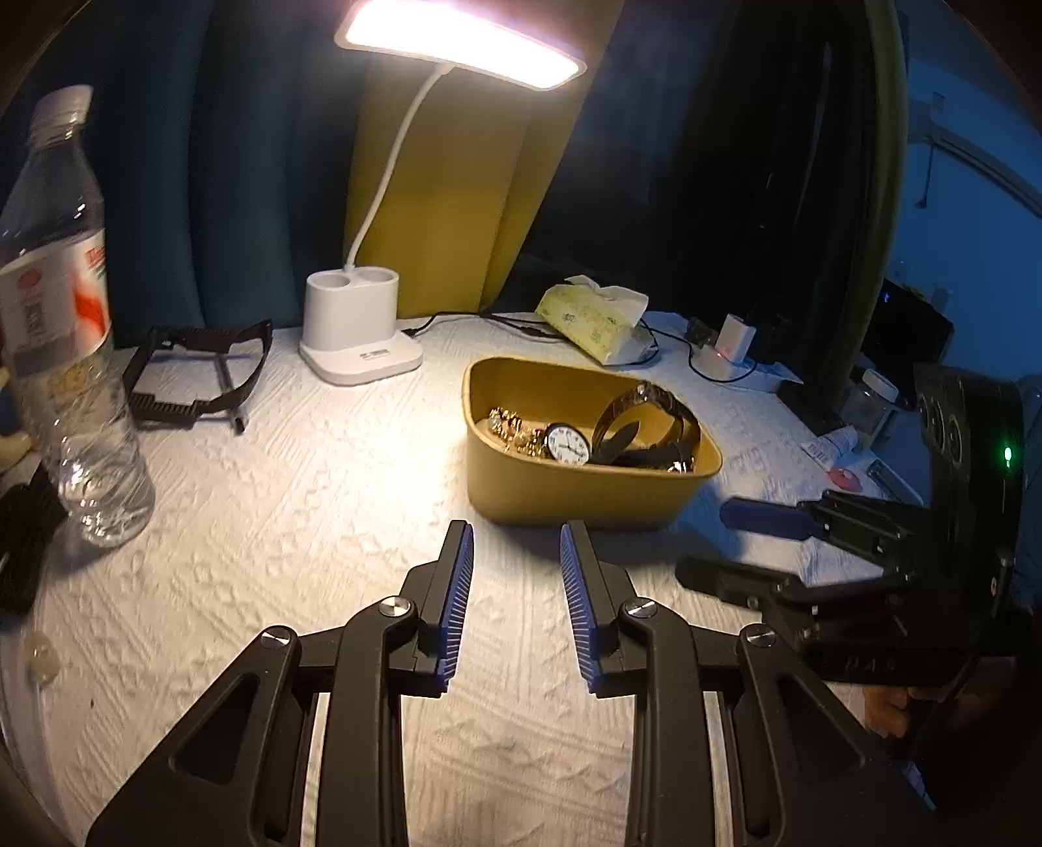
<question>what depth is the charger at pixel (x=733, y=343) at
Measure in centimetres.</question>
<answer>48.3 centimetres or so.</answer>
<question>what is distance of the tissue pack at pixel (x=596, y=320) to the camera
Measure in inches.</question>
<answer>Maybe 16.5 inches.</answer>
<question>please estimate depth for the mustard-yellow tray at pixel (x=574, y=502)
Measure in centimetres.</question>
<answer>The mustard-yellow tray at pixel (x=574, y=502) sits about 21.4 centimetres away.</answer>
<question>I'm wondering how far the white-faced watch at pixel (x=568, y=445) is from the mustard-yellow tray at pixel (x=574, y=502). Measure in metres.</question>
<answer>Straight line: 0.065 metres.</answer>
